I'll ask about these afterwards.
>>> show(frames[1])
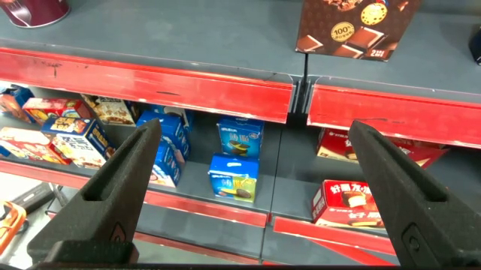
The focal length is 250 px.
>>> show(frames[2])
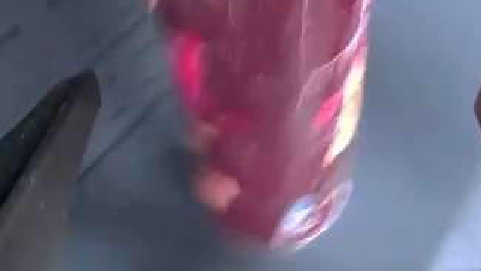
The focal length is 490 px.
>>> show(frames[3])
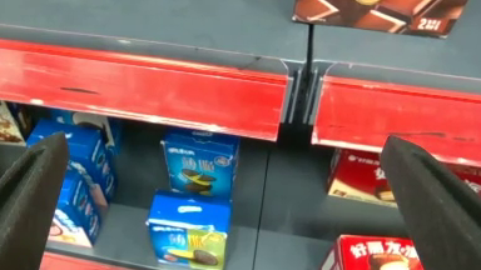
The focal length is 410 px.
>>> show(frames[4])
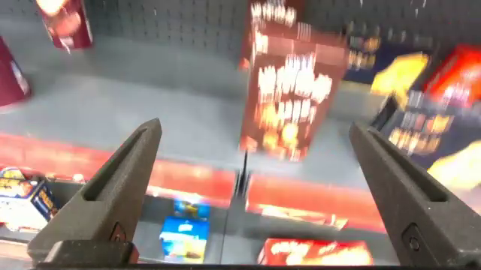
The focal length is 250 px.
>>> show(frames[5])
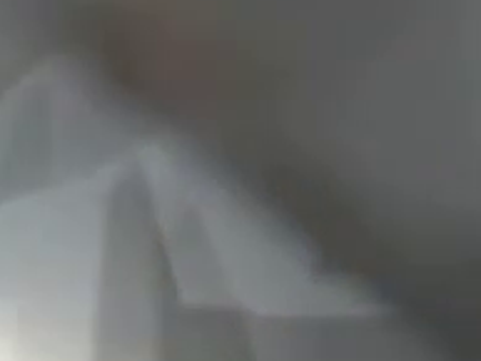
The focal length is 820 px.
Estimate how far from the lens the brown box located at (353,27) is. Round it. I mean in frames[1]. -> 21 cm
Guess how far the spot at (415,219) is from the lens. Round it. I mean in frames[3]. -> 11 cm
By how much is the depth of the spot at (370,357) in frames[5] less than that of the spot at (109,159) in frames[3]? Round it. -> 38 cm
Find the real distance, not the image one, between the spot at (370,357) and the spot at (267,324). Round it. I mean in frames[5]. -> 3 cm
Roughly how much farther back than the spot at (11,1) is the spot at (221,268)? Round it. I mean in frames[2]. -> 5 cm
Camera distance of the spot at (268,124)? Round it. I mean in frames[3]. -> 25 cm
